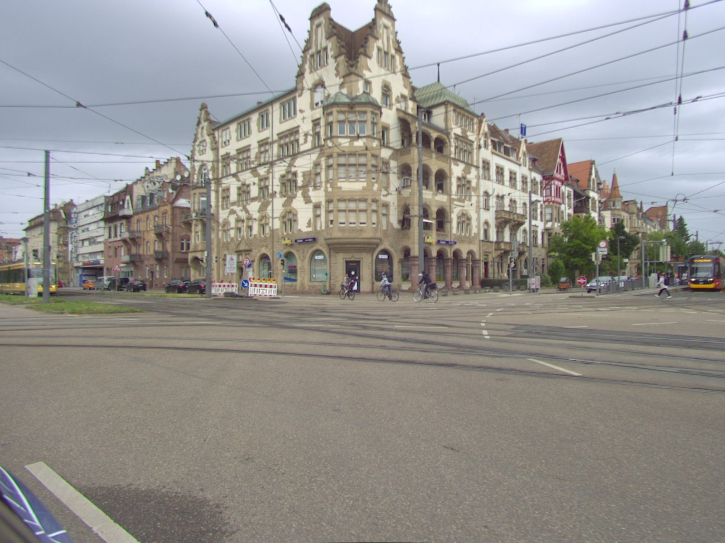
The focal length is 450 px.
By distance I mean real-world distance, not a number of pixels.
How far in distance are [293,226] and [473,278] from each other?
69.2 feet

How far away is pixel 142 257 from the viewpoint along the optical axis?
224ft

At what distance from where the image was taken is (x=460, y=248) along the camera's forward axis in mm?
43883

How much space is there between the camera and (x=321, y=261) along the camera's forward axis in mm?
39567

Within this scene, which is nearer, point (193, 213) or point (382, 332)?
point (382, 332)

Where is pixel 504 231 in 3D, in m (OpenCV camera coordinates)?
(17.42, -4.73, 54.85)

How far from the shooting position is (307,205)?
40.4 meters

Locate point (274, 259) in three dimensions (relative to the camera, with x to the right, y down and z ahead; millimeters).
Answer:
(-8465, -1097, 44162)

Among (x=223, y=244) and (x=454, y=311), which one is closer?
(x=454, y=311)

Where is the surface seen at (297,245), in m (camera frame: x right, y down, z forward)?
(-5.98, -2.30, 41.63)

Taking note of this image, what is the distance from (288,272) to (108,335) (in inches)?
1218

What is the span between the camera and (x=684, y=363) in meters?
7.21

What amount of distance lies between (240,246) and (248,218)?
10.6ft

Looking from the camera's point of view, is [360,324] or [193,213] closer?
[360,324]

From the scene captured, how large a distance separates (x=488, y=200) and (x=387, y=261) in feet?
59.1

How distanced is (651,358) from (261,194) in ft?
140

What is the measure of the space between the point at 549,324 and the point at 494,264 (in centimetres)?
4045

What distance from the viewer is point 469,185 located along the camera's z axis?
45.4 metres

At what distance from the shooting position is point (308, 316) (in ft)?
60.1

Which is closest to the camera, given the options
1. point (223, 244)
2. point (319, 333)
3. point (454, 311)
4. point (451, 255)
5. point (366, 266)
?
point (319, 333)

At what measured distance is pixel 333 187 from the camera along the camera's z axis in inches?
1439

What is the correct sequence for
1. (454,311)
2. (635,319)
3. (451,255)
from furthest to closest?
(451,255), (454,311), (635,319)

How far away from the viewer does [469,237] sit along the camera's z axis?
148 ft
